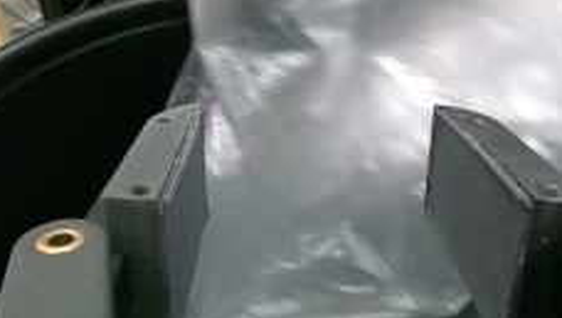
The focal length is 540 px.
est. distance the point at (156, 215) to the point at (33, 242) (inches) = 0.6
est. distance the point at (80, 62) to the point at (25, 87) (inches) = 1.0
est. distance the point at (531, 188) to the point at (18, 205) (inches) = 8.4
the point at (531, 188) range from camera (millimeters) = 76
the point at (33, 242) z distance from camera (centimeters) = 6.7
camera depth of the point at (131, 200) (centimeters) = 7.2
